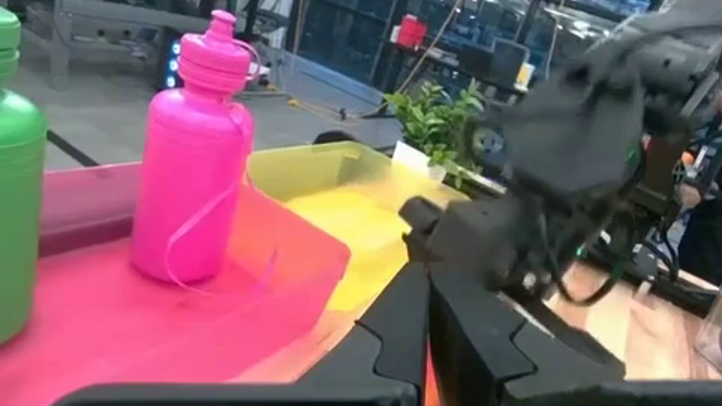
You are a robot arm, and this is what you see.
[INFO] camera-to-point at column 342, row 223 distance: 0.57 metres
[INFO] camera-to-point at column 421, row 36 distance: 4.15 metres
[INFO] camera-to-point at column 390, row 18 distance: 4.68 metres
[INFO] camera-to-point at column 706, row 294 distance: 0.66 metres
[INFO] camera-to-point at column 381, row 119 distance: 4.73 metres
